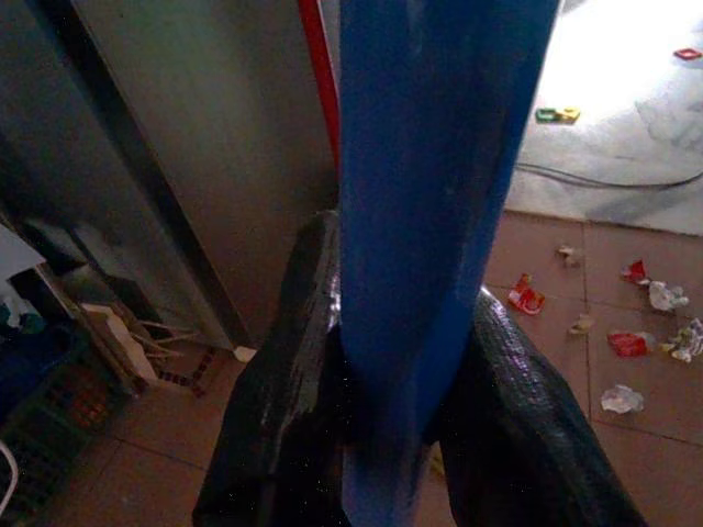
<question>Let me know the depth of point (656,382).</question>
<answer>86.3 centimeters</answer>
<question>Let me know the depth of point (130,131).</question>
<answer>56.0 centimeters</answer>
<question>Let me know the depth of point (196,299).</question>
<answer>82.1 centimeters</answer>
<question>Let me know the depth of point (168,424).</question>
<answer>91.9 centimeters</answer>
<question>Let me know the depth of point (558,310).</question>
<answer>100.2 centimeters</answer>
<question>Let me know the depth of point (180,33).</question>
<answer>59.9 centimeters</answer>
